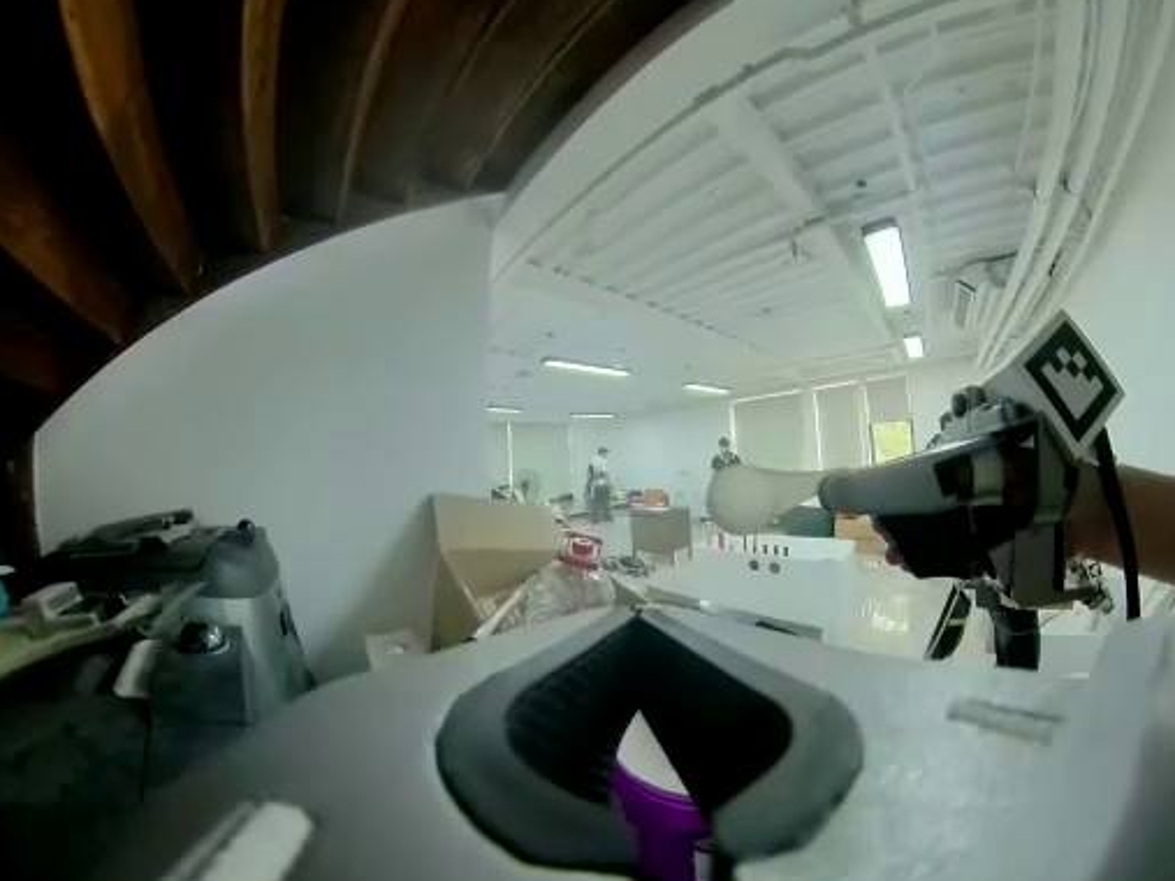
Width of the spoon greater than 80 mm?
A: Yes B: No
B
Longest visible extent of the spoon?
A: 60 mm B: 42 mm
A
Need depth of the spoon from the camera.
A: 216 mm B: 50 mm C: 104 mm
A
